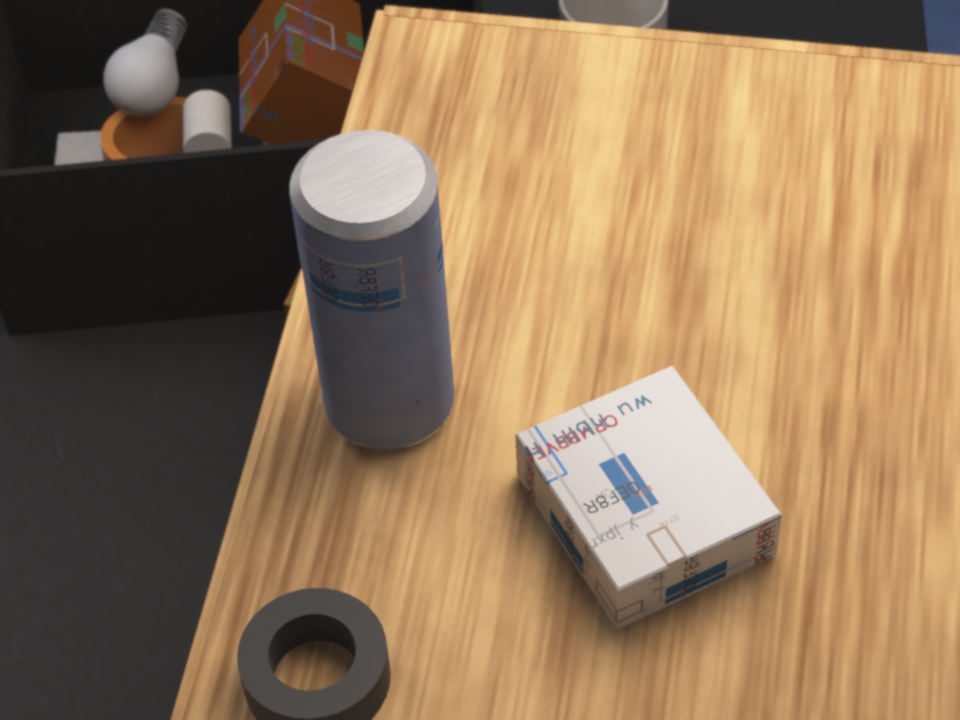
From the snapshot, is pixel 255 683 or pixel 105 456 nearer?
pixel 255 683

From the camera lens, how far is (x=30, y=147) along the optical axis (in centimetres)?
172.9

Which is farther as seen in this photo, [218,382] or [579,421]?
[218,382]

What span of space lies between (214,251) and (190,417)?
0.397 ft

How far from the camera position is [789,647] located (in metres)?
0.80

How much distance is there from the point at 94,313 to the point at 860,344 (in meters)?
0.84

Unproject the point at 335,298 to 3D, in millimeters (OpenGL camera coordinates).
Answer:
(-53, 22, -787)

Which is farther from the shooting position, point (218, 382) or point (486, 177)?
point (218, 382)

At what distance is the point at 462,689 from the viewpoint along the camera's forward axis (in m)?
0.79

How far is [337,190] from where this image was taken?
30.16 inches

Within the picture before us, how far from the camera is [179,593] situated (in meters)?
1.47

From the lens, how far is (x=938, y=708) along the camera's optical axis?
0.78 m

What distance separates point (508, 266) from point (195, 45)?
88.6 cm

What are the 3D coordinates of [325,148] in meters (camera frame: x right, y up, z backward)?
(-0.056, 0.076, -0.779)

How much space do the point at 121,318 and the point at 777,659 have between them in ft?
2.98

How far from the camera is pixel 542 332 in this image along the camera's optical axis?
895mm

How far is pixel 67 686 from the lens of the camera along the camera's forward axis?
56.03 inches
